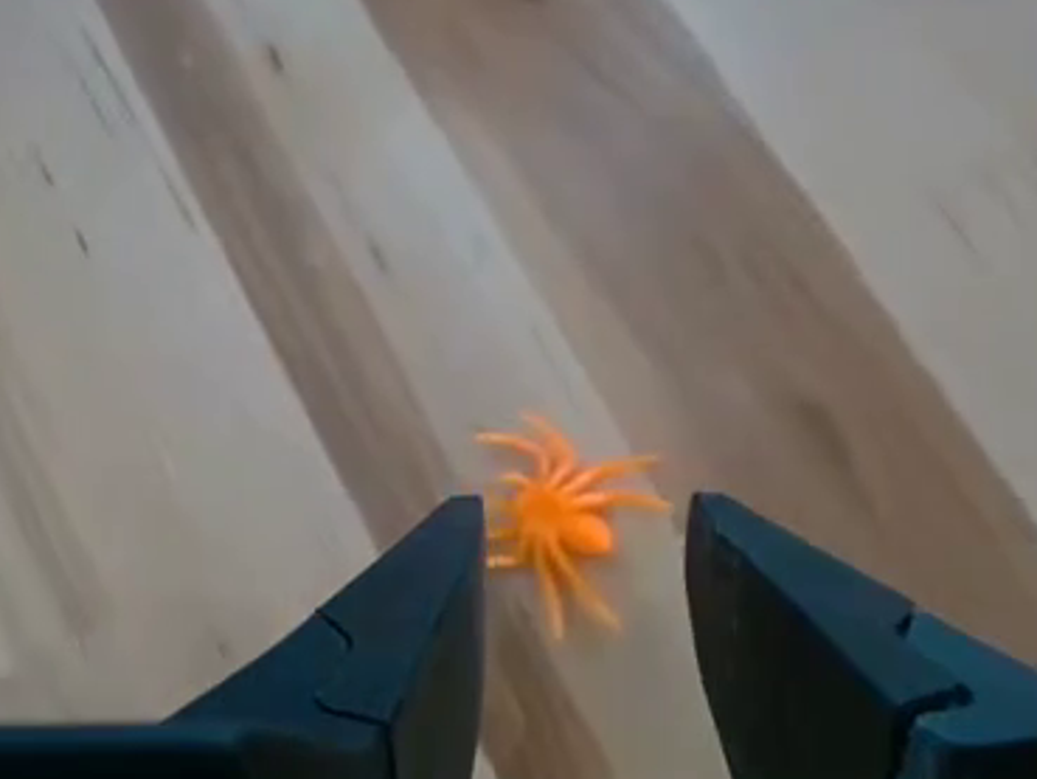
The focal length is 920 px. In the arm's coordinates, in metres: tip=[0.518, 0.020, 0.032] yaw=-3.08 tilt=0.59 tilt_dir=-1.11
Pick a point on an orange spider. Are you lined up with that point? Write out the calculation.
Orange spider: at (555, 527)
Where the gripper would land: (634, 534)
Offset right in the picture ≈ -0.013 m
Offset up in the picture ≈ 0.002 m
Picture right, in the arm's axes = (cos(yaw), sin(yaw)) = (cos(-3.08), sin(-3.08)) = (-0.998, -0.062)
Picture up, in the arm's axes = (-sin(yaw), cos(yaw)) = (0.062, -0.998)
Move = offset right × picture right + offset up × picture up = -0.013 × (-0.998, -0.062) + 0.002 × (0.062, -0.998) = (0.013, -0.001) m
Goal = tip + move = (0.518, 0.020) + (0.013, -0.001) = (0.531, 0.019) m
Distance to move = √(0.013² + (-0.001)²) = 0.013 m
Lined up (within 0.02 m)? 0.013 < 0.02, so yes
